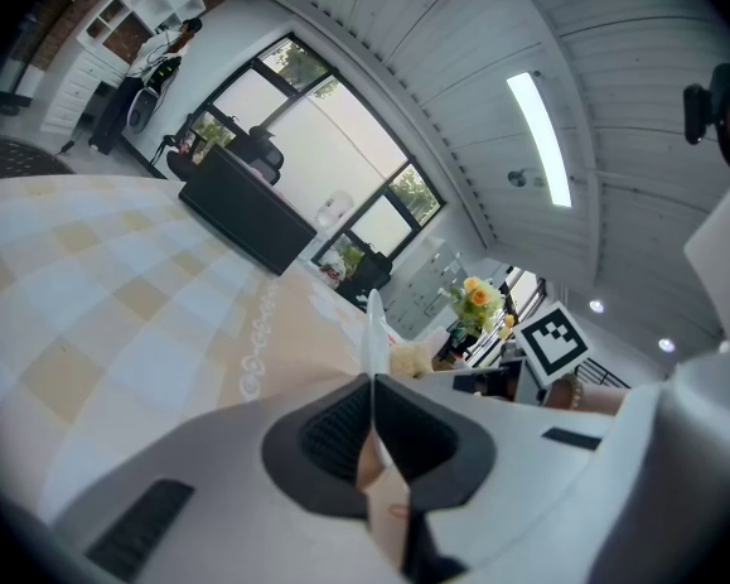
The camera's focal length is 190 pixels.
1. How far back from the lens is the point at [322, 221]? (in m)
1.99 m.
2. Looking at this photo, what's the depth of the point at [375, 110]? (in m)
1.98 m.
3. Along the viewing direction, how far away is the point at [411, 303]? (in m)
2.52 m.
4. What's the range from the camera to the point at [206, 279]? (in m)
0.15 m.
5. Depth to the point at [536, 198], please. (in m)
1.63 m.
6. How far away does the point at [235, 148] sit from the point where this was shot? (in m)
1.28 m.
